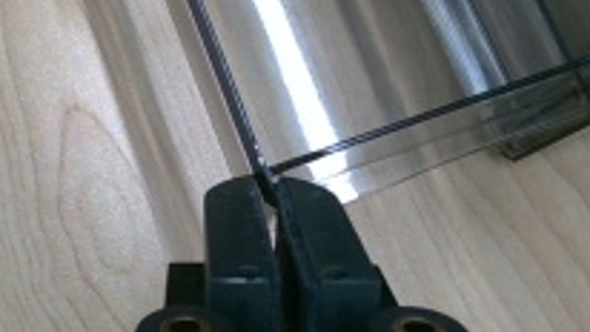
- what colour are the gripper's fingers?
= black
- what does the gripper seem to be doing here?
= gripping a clear plastic piece
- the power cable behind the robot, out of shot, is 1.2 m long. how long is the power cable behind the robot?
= 1.2 m
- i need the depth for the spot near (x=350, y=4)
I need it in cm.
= 18.2
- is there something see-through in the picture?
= yes
